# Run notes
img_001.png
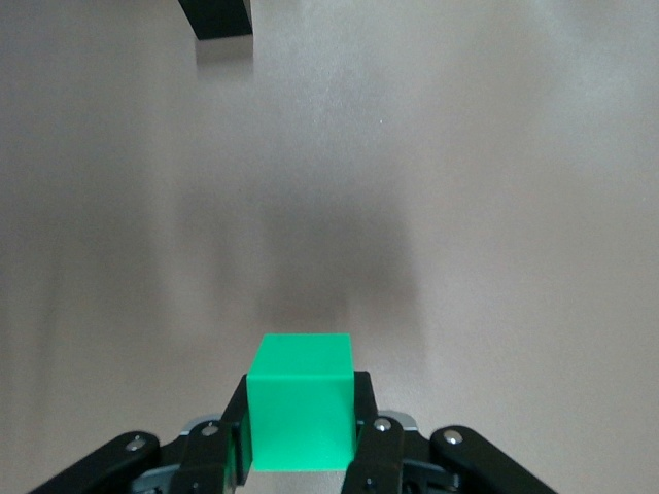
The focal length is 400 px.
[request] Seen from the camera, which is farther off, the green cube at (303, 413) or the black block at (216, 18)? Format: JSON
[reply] {"value": "black block"}
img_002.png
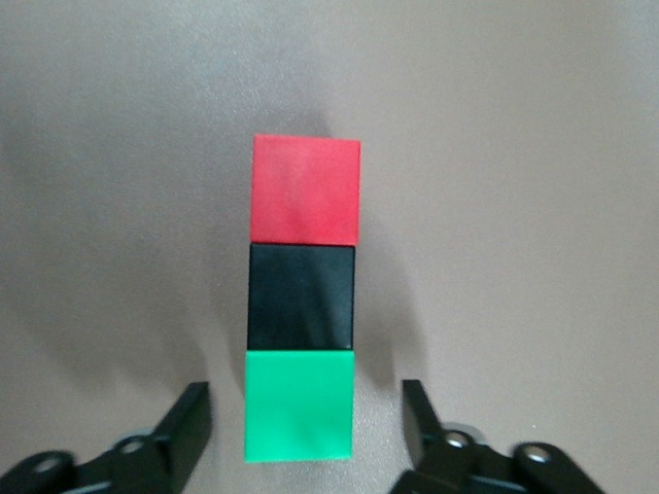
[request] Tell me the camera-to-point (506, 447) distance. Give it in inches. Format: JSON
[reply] {"value_in": 6.8}
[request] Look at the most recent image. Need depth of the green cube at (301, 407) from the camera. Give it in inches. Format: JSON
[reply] {"value_in": 4.7}
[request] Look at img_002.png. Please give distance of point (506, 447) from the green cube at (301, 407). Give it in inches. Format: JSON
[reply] {"value_in": 4.2}
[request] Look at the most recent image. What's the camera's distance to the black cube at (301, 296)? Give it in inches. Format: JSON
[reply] {"value_in": 4.8}
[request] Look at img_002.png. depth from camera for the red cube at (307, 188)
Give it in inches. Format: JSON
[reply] {"value_in": 4.9}
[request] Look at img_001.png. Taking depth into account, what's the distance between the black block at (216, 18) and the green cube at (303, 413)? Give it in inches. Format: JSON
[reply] {"value_in": 8.7}
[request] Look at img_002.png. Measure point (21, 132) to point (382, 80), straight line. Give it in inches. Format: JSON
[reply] {"value_in": 5.7}
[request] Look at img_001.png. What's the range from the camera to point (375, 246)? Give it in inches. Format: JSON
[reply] {"value_in": 9.0}
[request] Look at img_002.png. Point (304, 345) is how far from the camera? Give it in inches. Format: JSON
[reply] {"value_in": 4.8}
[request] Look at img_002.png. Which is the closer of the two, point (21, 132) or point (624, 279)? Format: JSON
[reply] {"value": "point (21, 132)"}
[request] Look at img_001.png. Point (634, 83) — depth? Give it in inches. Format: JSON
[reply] {"value_in": 9.4}
